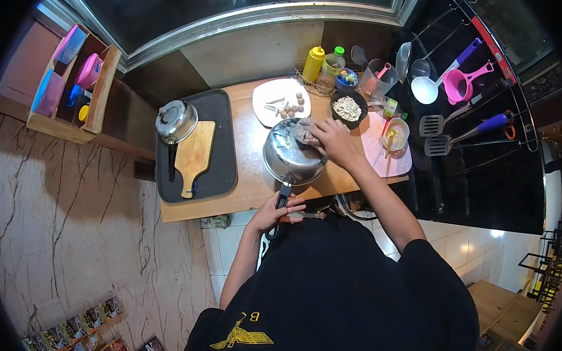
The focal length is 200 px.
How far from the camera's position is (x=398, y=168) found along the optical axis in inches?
27.89

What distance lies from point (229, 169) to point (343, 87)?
21.74 inches

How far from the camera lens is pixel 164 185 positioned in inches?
27.73

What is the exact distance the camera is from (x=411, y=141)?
0.68 m

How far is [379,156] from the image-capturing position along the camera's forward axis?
725mm

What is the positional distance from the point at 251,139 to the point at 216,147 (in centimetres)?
14.2

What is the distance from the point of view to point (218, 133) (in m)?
0.74

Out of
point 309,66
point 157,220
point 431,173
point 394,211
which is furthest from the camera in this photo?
point 157,220

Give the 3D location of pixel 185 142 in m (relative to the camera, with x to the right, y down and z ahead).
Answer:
(-0.378, -0.134, 0.717)

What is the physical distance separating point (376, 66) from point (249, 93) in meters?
0.56

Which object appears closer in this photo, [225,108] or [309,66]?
[309,66]

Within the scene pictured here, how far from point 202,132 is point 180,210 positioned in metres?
0.31

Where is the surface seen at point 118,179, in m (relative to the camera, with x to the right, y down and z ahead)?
(-0.716, 0.003, 0.654)

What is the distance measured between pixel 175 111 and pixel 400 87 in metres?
0.90

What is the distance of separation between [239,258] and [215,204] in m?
0.32

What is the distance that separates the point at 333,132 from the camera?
424mm

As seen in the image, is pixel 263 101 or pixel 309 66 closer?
pixel 309 66

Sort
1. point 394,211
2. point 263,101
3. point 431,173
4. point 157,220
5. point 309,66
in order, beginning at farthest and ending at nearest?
point 157,220
point 263,101
point 309,66
point 431,173
point 394,211

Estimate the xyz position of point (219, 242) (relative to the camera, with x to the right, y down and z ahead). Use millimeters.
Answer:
(-461, 496, 1379)

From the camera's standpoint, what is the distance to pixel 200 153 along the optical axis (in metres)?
0.70

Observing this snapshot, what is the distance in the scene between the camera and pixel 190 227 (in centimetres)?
126.8

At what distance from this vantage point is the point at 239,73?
2.482ft
